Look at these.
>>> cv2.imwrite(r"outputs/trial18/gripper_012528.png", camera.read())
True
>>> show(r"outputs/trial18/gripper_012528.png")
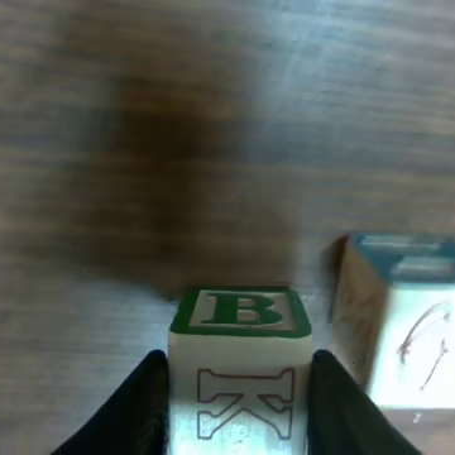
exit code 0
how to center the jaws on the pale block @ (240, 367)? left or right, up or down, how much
right 0.2 cm, up 1.1 cm
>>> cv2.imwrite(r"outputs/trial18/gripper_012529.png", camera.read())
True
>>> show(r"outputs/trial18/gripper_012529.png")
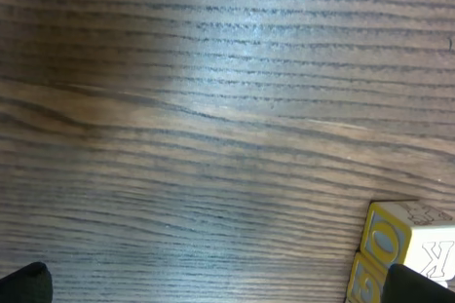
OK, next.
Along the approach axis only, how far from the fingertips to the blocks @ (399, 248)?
around 4.1 cm
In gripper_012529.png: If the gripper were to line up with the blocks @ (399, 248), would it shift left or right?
right
